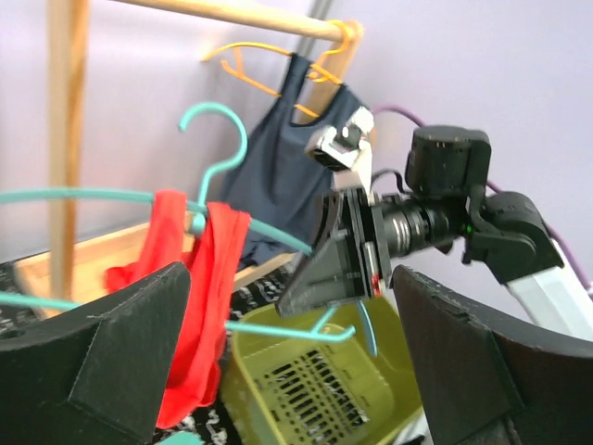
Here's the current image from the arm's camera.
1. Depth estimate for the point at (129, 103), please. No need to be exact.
65 cm.
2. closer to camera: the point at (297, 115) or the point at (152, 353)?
The point at (152, 353).
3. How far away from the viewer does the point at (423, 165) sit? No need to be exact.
34 cm.
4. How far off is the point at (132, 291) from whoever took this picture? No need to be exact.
11 cm.
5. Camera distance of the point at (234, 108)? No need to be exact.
86 cm.
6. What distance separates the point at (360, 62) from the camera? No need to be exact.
79 cm.
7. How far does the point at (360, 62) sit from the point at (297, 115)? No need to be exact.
18 cm.
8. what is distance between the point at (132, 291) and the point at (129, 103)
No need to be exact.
64 cm.
